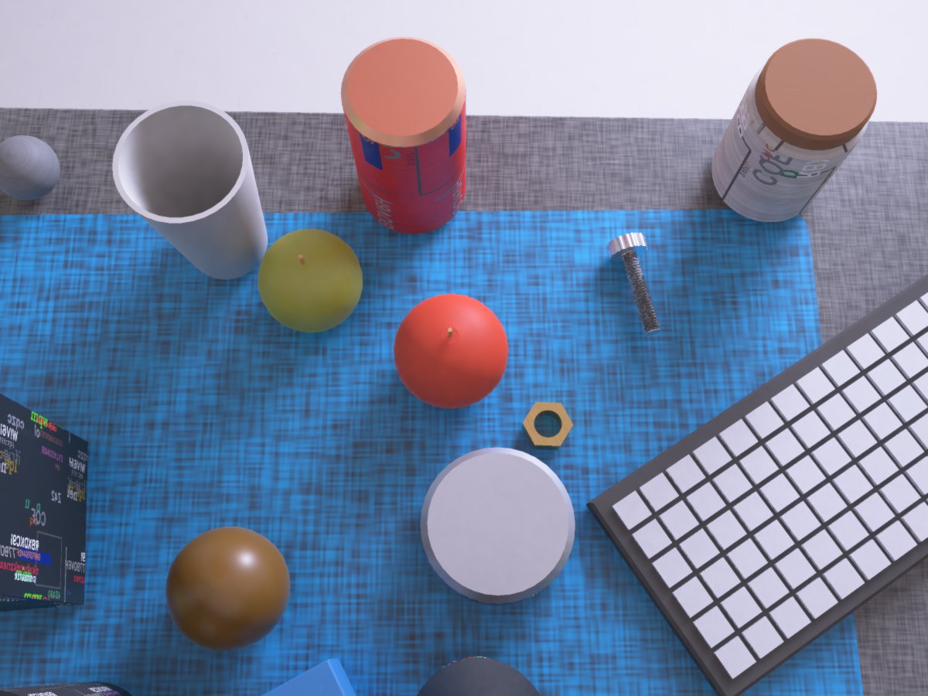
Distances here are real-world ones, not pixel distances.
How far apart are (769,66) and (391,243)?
0.802 feet

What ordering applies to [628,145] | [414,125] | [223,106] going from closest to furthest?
1. [414,125]
2. [628,145]
3. [223,106]

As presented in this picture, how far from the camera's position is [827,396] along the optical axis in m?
0.586

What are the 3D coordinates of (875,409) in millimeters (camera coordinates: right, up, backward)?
(240, -36, -581)

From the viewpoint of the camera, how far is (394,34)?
5.707 feet

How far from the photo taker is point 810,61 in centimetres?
54.4

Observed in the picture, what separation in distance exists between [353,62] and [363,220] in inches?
4.96

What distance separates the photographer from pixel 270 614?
1.704 ft

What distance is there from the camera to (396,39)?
20.96 inches

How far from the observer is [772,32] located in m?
1.741

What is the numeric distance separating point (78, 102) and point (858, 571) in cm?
154.0

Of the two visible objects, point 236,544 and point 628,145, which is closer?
point 236,544

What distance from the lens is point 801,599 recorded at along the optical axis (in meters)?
0.550

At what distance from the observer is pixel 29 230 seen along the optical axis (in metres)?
0.632

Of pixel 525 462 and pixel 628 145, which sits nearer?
pixel 525 462

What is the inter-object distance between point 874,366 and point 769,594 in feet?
0.495

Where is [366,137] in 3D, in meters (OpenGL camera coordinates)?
(-0.051, 0.110, -0.521)
